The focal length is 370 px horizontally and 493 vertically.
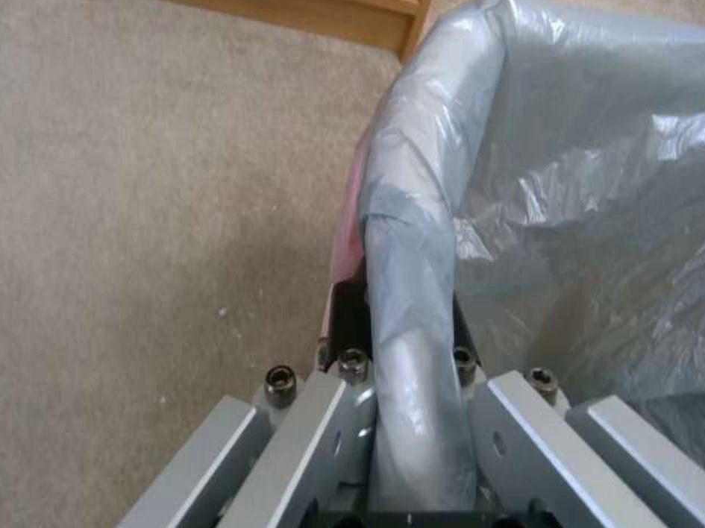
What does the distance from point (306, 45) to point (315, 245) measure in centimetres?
20.0

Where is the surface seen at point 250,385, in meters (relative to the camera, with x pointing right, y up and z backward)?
(-0.091, -0.082, -0.324)

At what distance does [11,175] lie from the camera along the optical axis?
13.22 inches

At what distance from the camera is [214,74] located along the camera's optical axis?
41.2 centimetres

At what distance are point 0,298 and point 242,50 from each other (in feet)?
0.97

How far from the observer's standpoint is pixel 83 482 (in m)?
0.28

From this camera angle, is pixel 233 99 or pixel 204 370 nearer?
pixel 204 370

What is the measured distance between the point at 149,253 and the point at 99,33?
0.21 metres

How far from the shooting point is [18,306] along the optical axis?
0.30 m

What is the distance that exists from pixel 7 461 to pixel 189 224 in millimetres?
193

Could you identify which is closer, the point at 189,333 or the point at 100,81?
the point at 189,333

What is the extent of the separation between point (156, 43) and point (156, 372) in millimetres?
281

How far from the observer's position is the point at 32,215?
1.070 feet

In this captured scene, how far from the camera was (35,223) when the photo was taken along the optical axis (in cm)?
32.4

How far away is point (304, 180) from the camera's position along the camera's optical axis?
399 millimetres

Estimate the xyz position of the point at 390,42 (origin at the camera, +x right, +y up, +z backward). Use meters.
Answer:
(0.049, 0.212, -0.465)

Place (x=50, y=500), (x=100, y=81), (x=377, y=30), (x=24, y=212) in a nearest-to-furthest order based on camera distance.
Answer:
(x=50, y=500)
(x=24, y=212)
(x=100, y=81)
(x=377, y=30)

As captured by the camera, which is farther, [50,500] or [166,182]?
[166,182]

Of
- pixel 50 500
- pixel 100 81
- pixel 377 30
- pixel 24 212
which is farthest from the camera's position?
pixel 377 30

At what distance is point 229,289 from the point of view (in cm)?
34.5

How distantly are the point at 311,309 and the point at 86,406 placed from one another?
0.20m

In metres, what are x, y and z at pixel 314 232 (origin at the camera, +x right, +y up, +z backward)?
(-0.040, 0.025, -0.385)

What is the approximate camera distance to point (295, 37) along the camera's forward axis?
1.471 feet
